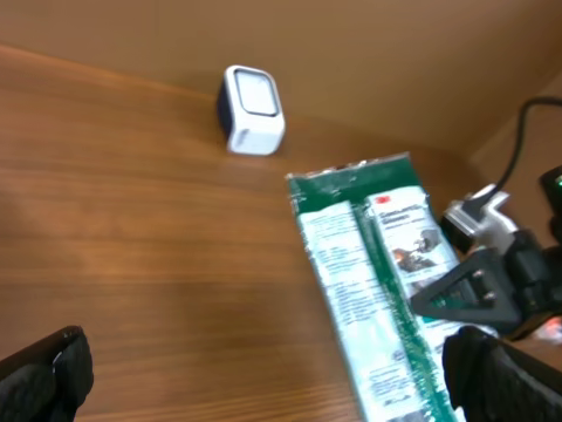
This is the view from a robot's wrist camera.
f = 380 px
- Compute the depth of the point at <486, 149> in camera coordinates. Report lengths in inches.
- 40.6in
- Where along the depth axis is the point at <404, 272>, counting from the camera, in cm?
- 34.3cm
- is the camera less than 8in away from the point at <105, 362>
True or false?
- false
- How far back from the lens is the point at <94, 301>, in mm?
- 357mm
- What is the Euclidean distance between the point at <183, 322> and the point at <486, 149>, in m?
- 0.963m
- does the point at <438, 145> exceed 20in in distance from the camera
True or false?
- true
